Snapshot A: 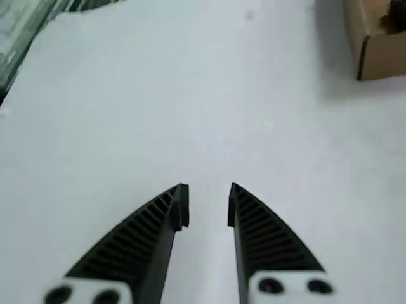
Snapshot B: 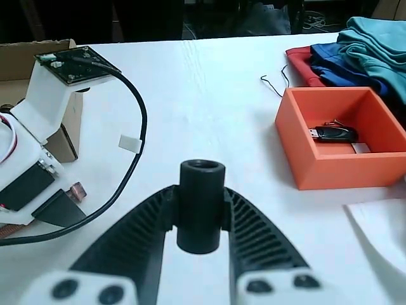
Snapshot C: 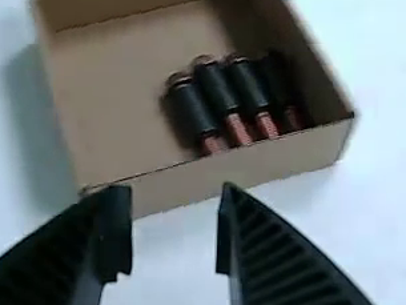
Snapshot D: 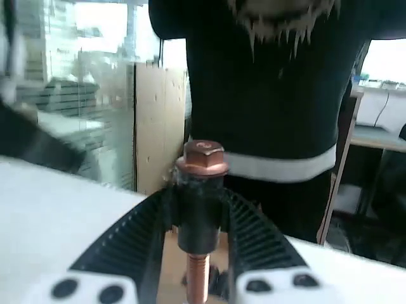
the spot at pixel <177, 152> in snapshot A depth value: 29.1 cm.
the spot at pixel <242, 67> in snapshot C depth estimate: 36.8 cm.
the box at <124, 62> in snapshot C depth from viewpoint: 39.2 cm.
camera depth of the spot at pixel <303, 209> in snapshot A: 22.3 cm.
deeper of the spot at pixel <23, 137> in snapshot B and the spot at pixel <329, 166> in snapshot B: The spot at pixel <329, 166> in snapshot B.
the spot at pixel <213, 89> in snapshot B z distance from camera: 37.6 cm.
